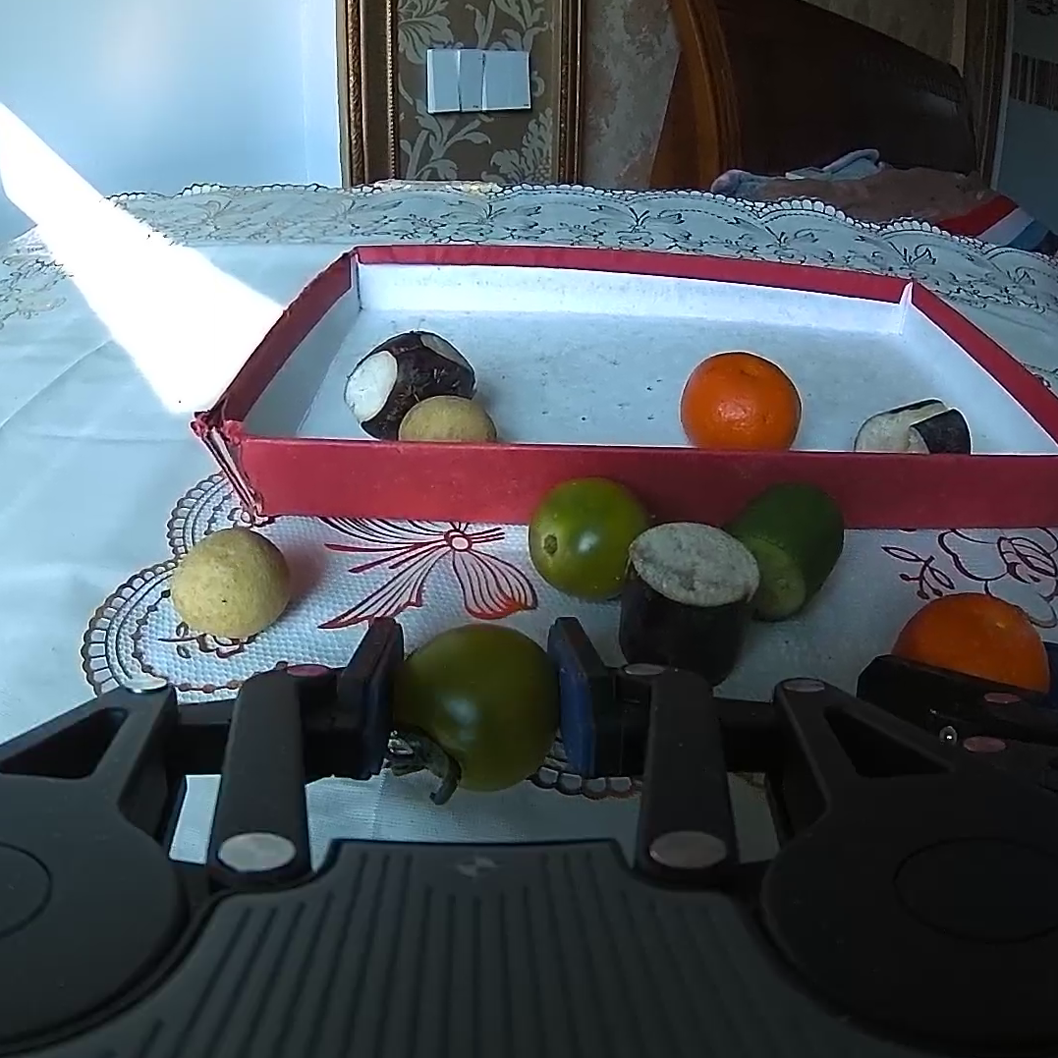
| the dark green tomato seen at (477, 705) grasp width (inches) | 1.2 |
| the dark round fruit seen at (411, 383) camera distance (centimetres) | 23.7 |
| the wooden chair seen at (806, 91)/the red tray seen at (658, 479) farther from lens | wooden chair |
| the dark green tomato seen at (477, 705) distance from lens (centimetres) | 12.2 |
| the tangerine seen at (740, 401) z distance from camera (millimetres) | 234 |
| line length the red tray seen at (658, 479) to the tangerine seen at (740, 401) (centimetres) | 5.2 |
